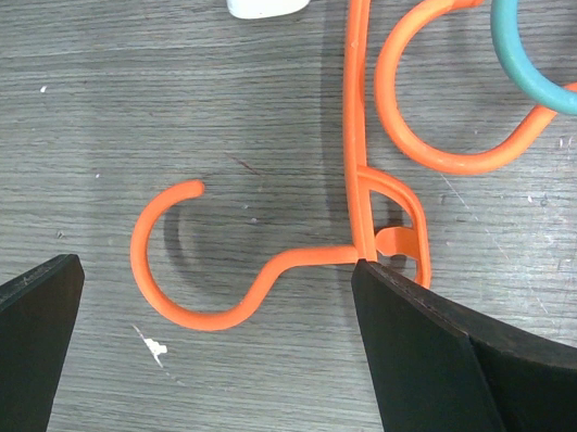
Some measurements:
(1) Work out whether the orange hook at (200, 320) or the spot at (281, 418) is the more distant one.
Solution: The spot at (281, 418).
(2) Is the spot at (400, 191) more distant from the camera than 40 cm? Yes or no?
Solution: No.
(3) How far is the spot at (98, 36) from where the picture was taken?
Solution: Around 19.1 cm.
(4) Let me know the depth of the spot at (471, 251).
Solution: Around 19.4 cm.
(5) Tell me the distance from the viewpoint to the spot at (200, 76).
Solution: Around 19.1 cm.
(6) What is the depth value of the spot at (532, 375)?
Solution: Around 6.9 cm.
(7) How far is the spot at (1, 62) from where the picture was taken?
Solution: Around 19.5 cm.
